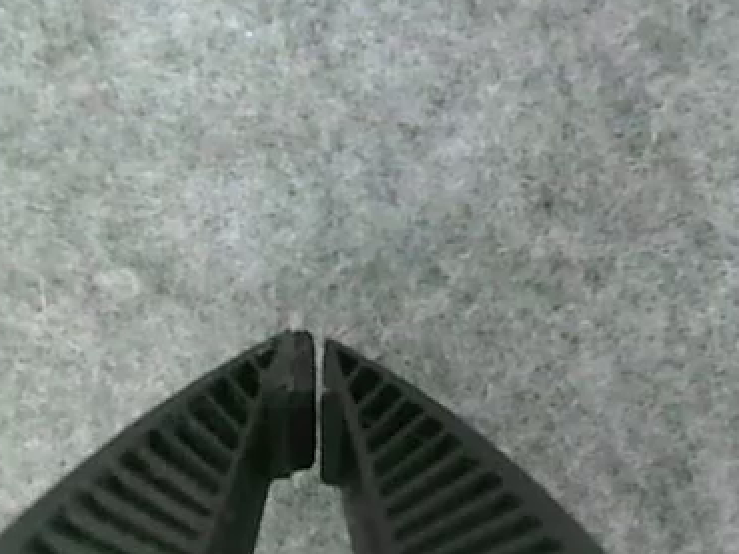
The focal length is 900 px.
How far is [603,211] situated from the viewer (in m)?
0.139

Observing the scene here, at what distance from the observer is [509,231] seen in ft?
0.454

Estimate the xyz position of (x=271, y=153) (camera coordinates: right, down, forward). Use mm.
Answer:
(-15, -19, 138)

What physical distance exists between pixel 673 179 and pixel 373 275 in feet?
0.160

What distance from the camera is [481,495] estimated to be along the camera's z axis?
0.334 ft

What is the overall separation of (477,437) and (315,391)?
0.087 feet

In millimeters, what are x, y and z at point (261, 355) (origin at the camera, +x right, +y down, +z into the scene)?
(-15, 10, 123)

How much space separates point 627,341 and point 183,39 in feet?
0.272

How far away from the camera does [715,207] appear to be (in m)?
0.139

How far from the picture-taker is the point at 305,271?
0.138 meters

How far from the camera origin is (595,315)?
0.138m

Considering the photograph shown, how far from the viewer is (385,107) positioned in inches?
5.46

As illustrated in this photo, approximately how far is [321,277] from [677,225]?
0.055 meters

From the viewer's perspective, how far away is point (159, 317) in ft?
0.452

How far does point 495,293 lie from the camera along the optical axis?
138 mm

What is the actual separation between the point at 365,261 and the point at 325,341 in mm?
17

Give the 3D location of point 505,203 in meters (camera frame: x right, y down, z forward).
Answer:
(0.021, -0.011, 0.139)
